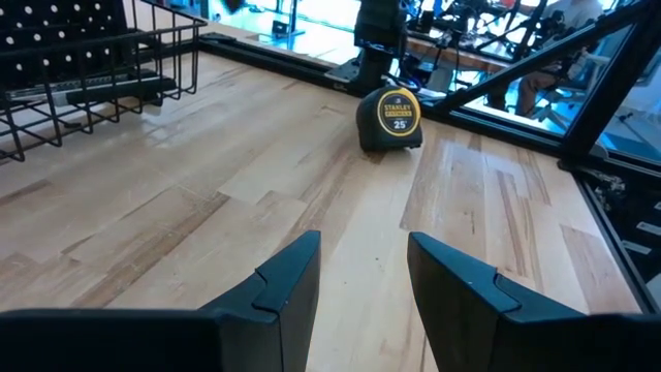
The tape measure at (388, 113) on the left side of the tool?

No

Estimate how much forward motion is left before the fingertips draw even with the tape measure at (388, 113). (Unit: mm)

About 337 mm

